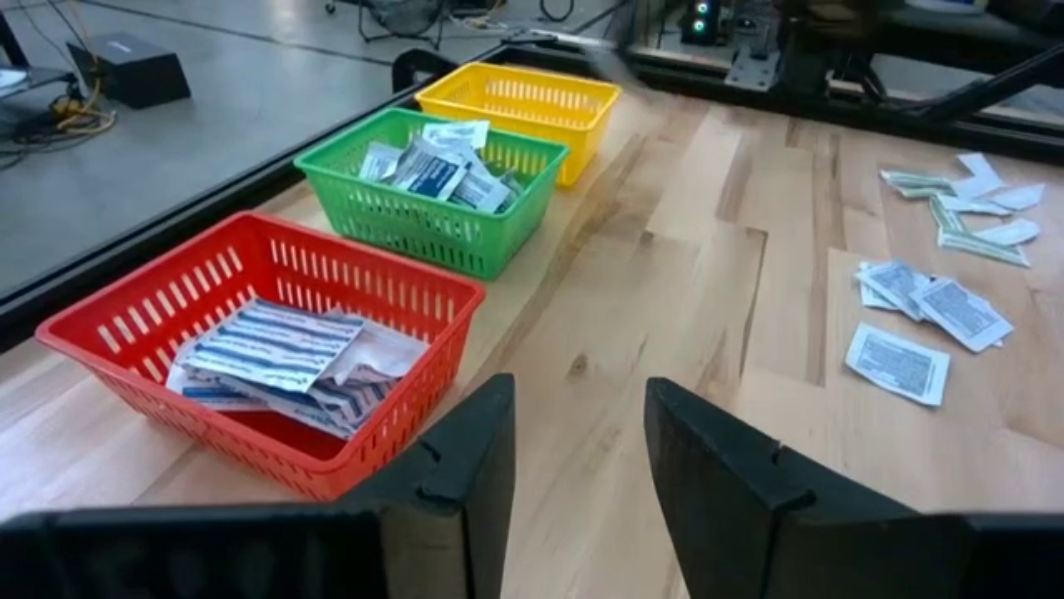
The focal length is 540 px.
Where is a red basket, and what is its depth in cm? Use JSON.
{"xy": [268, 258], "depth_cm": 30.0}
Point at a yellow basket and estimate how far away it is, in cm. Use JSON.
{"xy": [552, 107], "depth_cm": 51.2}
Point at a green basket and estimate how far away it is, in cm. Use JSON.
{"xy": [459, 238], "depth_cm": 32.8}
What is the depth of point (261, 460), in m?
0.21
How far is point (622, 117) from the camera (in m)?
0.59
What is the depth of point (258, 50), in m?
3.44
